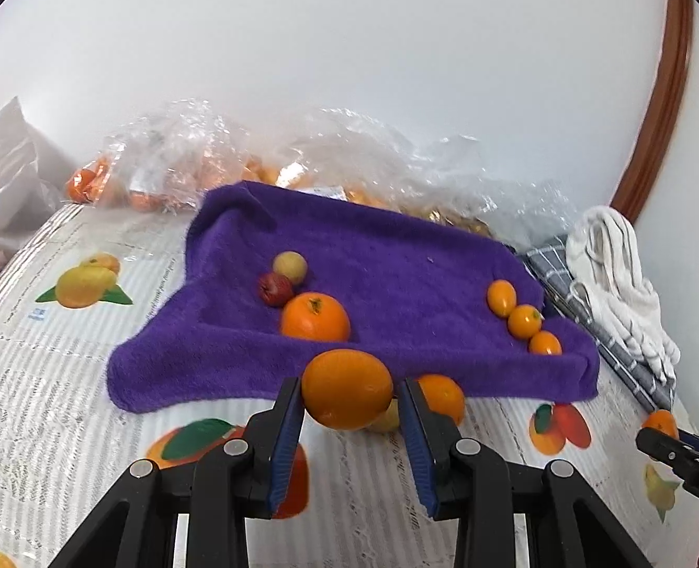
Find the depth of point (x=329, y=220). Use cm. Approximately 33.3 cm.
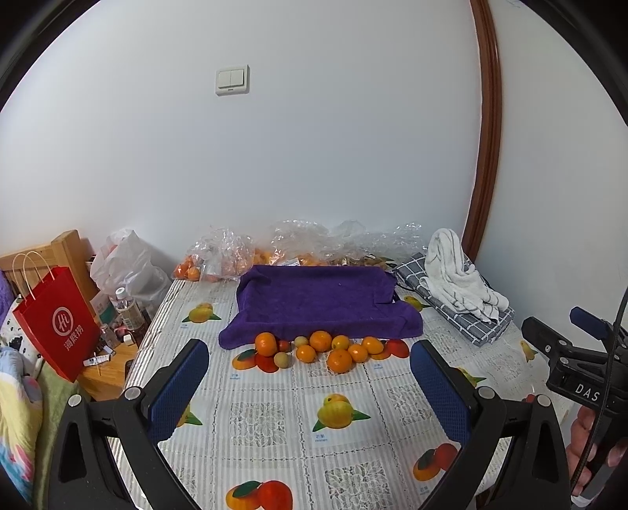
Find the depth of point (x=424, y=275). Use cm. Approximately 59.7 cm.
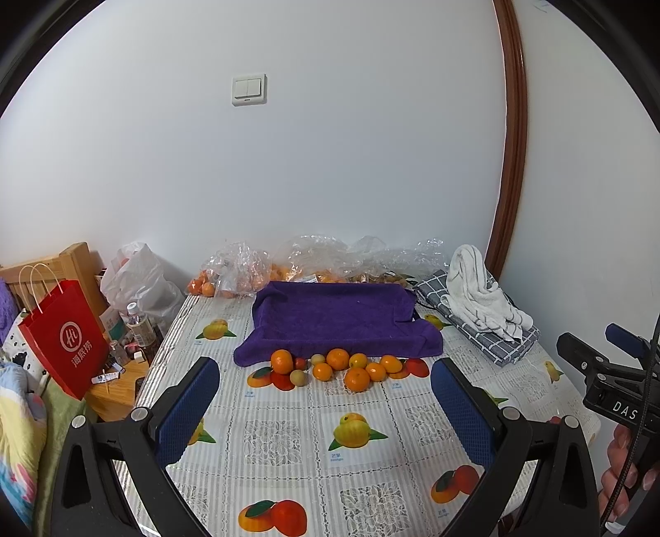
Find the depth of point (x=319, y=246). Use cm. Approximately 65.4 cm.
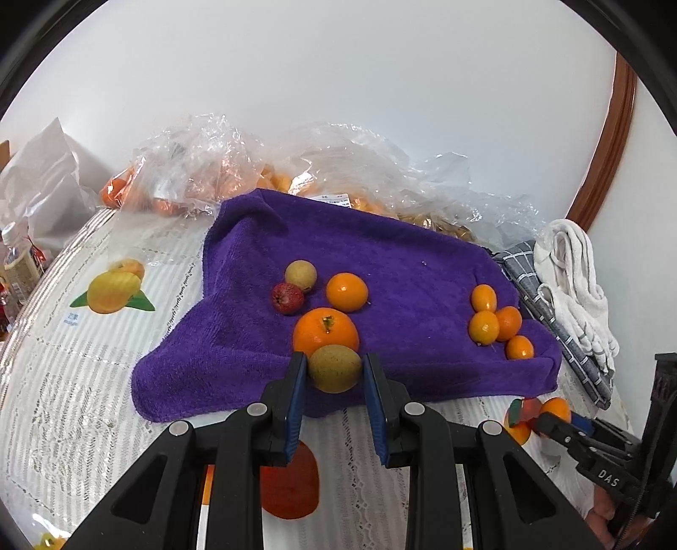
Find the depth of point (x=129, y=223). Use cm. Approximately 22.0 cm.
